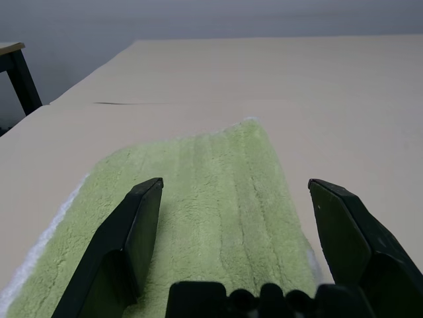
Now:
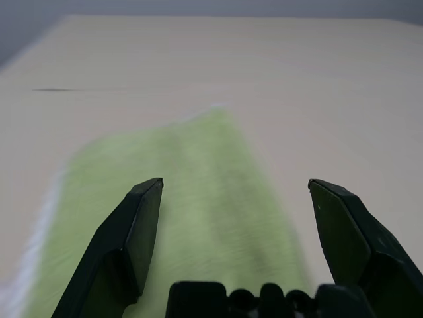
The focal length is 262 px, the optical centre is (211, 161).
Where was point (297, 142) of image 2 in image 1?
[361, 165]
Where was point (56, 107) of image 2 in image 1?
[122, 116]
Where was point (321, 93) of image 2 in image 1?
[400, 114]
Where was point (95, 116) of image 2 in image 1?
[153, 126]
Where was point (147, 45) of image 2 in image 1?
[214, 64]
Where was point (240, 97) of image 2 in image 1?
[301, 114]
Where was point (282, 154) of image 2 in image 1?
[340, 177]
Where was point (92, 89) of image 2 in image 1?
[156, 102]
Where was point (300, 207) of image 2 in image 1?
hidden
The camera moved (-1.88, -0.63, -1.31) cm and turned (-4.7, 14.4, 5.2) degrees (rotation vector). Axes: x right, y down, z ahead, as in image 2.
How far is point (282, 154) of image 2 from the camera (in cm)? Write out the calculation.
Match in image 1: (340, 177)
Lens distortion: small
Corrected for the turn = (340, 177) rotated by (4.7, -14.4, -5.2) degrees = (266, 147)
Shift in x = 266 − 282 = -16 px
Pixels from centre = 266 − 211 = 55 px
Depth = (focal length × move right − pixels from centre × move ahead) ÷ shift = (262 × (-1.88) − 55 × (-1.31)) ÷ (-16) = (-492.56 − (-72.05)) ÷ (-16) = -420.51 ÷ (-16) = 26.3 cm
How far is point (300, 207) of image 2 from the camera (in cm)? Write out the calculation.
Match in image 1: hidden, so can't triangulate
Estimated depth ≈ 21.3 cm
